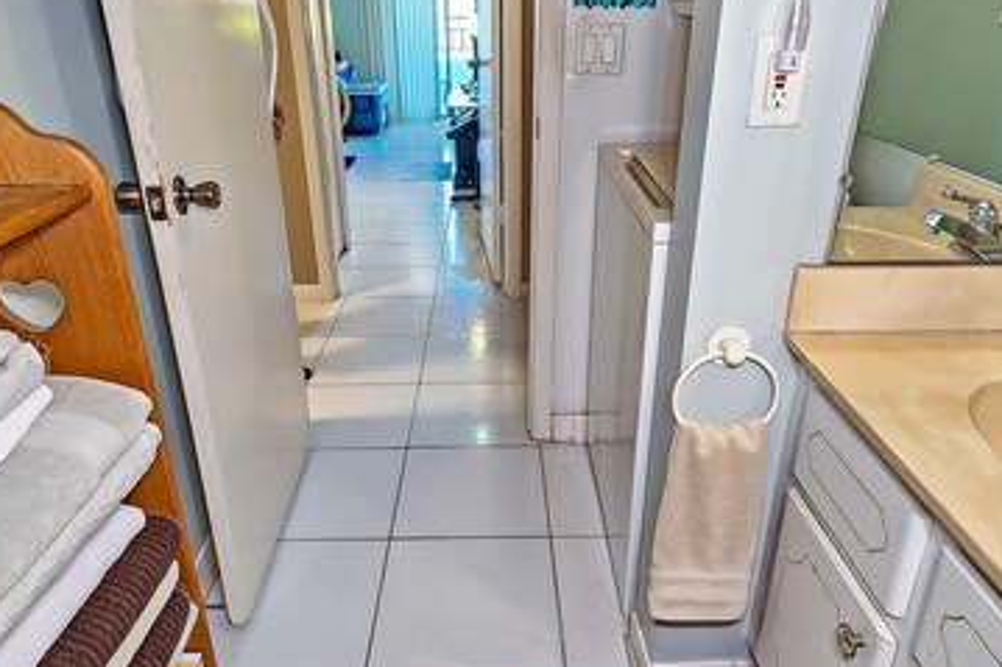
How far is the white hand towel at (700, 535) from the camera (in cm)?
124.5
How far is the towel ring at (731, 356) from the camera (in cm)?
116.3
